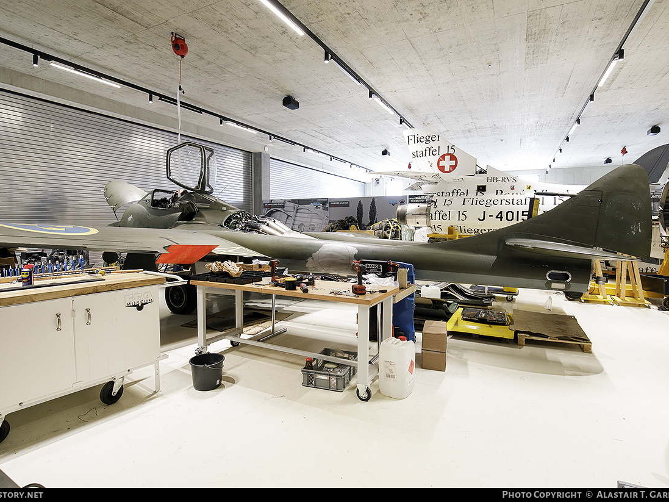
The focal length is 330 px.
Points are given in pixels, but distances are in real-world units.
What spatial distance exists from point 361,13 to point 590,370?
5.64 m

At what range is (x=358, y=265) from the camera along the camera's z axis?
3116 millimetres

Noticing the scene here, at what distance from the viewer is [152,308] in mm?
2880

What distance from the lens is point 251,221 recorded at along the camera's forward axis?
575 centimetres

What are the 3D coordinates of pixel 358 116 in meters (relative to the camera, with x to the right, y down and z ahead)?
(0.70, -3.99, 9.84)

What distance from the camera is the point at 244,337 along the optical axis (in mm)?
4395

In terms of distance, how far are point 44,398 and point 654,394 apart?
16.1 feet

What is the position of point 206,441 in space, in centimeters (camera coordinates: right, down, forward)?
(-87, 129, 226)

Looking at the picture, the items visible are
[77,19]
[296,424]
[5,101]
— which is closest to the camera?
[296,424]

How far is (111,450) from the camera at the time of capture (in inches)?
85.2

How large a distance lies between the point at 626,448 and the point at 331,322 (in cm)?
362

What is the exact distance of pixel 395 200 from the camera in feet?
36.9

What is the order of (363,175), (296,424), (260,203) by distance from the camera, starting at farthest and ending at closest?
(363,175), (260,203), (296,424)

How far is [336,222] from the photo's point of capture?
1177cm

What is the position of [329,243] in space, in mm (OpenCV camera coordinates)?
(-80, -116, 4797)

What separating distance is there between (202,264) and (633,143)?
15336mm

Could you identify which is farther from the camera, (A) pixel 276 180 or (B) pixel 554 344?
(A) pixel 276 180

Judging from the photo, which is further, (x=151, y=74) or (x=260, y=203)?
(x=260, y=203)

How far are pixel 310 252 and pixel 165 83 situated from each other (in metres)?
6.02

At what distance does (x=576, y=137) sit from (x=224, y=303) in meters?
12.8

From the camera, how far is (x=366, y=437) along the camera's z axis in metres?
2.33

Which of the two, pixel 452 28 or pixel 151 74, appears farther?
pixel 151 74

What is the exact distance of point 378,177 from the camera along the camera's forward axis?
21.6 m
